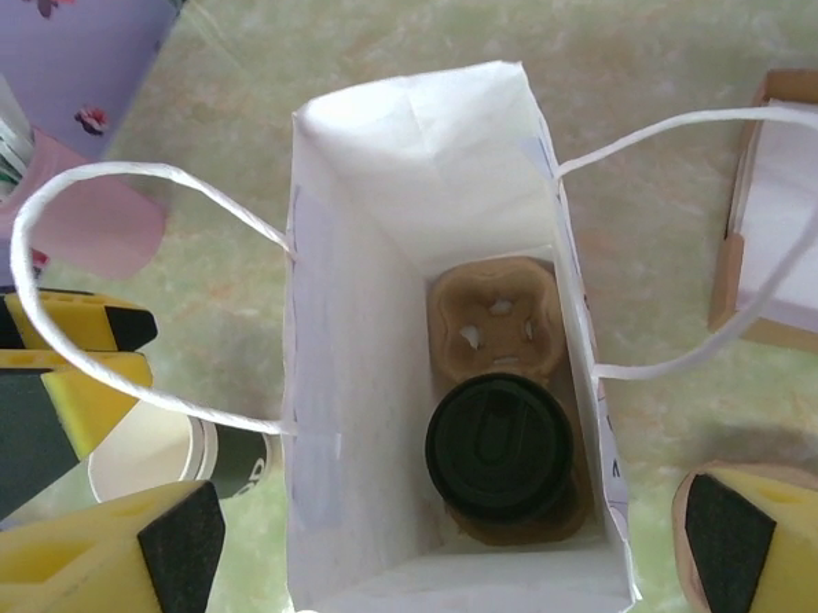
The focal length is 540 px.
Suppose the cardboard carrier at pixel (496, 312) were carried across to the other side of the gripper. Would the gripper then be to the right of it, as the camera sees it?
yes
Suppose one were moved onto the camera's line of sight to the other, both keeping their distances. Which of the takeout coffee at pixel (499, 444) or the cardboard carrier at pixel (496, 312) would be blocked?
the cardboard carrier
